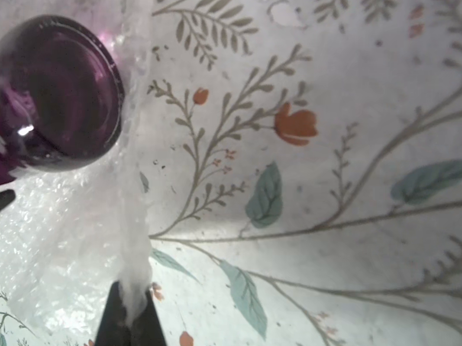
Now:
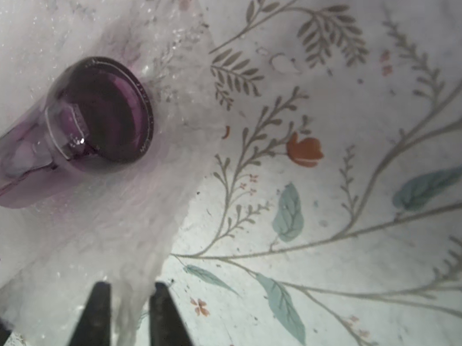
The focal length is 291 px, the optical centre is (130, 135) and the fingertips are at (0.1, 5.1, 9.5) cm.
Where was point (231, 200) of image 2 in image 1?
[201, 178]
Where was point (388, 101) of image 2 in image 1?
[409, 70]
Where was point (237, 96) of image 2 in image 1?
[222, 52]
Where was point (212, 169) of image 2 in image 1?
[182, 140]
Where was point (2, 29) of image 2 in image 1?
out of view
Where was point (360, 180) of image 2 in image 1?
[357, 164]
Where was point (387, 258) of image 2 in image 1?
[372, 255]
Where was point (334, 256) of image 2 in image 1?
[312, 248]
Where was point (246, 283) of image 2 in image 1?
[208, 270]
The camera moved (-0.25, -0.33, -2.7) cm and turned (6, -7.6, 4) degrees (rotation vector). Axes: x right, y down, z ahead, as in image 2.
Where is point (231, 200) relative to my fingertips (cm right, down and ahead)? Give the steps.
Same point in image 1: (201, 178)
Lens distortion: small
Without the rotation = (201, 178) rotated by (-6, 7.6, -4) degrees = (250, 206)
Disparity in x = 250 - 231 = 19 px
Pixels from centre = 250 - 130 = 120 px
Depth = (focal length * move right - pixels from centre * move ahead) / disparity = (291 * (-0.25) - 120 * (-2.7)) / 19 = (-72.75 - (-324)) / 19 = 251.25 / 19 = 13.2 cm
Right of the camera ≈ 4.6 cm
Down from the camera ≈ 2.7 cm
From the fingertips = (right, down, depth) - fingertips = (4.6, 2.7, 13.2) - (0.1, 5.1, 9.5) = (4.5, -2.4, 3.7) cm
Is that point where the fingertips would close? no
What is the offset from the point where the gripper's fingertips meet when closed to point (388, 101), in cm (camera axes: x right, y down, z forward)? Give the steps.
Same point in image 1: (409, 70)
Lens distortion: small
Without the rotation = (409, 70) rotated by (-6, 7.6, -4) degrees = (481, 71)
Disparity in x = 481 - 388 = 93 px
Pixels from centre = 481 - 130 = 351 px
Depth = (focal length * move right - pixels from centre * move ahead) / disparity = (291 * (-0.25) - 351 * (-2.7)) / 93 = (-72.75 - (-947.7)) / 93 = 874.95 / 93 = 9.4 cm
Right of the camera = (x - centre x) * depth / focal length = (388 - 130) * 9.4 / 291 = 8.3 cm
Down from the camera = (y - centre y) * depth / focal length = (101 - 135) * 9.4 / 291 = -1.1 cm
From the fingertips = (right, down, depth) - fingertips = (8.3, -1.1, 9.4) - (0.1, 5.1, 9.5) = (8.2, -6.2, -0.1) cm
Is that point where the fingertips would close? no
